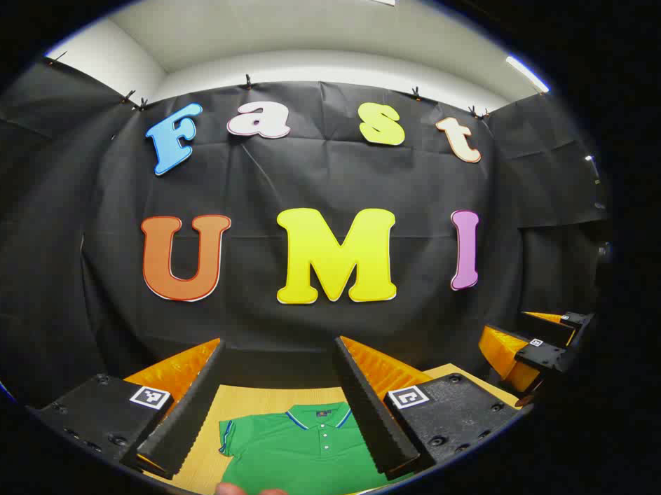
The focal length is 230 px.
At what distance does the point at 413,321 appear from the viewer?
24.86 inches

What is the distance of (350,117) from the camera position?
0.706 meters

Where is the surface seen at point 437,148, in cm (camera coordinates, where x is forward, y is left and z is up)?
(72.2, -43.9, 42.7)

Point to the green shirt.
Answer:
(298,449)

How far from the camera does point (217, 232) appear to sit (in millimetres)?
557

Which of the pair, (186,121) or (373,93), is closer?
(186,121)

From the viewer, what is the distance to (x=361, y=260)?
62.3 cm

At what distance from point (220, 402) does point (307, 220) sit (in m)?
0.646

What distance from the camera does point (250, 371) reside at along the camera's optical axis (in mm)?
544

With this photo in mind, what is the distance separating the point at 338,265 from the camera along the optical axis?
0.611m

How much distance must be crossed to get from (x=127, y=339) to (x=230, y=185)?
0.686m

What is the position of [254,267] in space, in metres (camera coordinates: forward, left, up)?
(0.569, 0.202, -0.062)

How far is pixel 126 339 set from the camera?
0.443m

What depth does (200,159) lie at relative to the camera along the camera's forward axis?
58.5 centimetres

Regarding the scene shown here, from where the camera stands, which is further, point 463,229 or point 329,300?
point 463,229

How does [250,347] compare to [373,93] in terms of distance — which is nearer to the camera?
[250,347]

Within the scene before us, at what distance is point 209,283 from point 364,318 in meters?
0.450

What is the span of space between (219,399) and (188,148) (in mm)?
928
